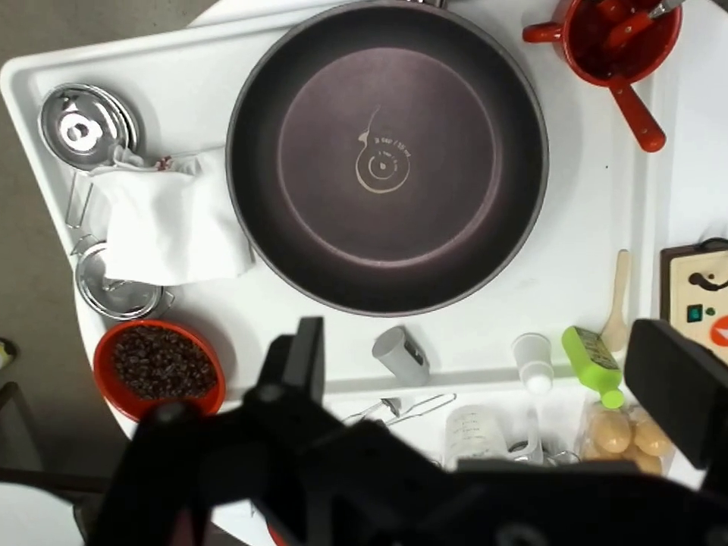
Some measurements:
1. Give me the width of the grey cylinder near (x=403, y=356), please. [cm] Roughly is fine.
5
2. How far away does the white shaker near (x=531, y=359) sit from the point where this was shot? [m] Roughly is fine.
0.62
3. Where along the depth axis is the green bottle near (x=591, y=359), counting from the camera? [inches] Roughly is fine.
23
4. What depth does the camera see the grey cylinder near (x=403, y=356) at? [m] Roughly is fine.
0.64
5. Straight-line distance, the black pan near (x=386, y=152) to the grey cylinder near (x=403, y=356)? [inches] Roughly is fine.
9
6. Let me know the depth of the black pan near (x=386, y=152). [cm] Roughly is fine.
58
